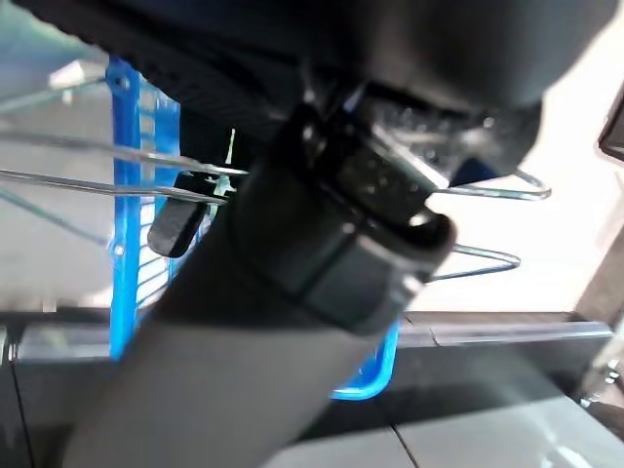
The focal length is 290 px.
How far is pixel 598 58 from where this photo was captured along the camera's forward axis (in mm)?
703

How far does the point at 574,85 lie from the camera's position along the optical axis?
0.715 metres

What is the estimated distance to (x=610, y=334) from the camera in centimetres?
100.3

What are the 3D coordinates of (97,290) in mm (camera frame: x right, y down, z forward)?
(-417, 79, 550)

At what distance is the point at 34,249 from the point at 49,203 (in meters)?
0.090

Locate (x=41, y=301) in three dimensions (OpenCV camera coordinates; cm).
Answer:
(-50.5, 9.7, 52.2)

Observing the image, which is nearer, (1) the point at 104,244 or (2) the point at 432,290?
(1) the point at 104,244

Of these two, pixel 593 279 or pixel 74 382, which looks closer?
pixel 74 382

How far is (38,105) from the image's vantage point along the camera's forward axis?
42.0 centimetres

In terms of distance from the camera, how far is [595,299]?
3.537 feet

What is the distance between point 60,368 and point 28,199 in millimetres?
276

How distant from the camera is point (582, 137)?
794mm

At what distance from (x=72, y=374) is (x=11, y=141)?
0.374 m

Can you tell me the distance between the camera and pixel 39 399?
18.05 inches

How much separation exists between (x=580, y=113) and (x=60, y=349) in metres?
1.241

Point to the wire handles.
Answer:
(88, 184)

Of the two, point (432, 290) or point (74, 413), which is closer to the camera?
point (74, 413)

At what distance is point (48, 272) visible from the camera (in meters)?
0.512
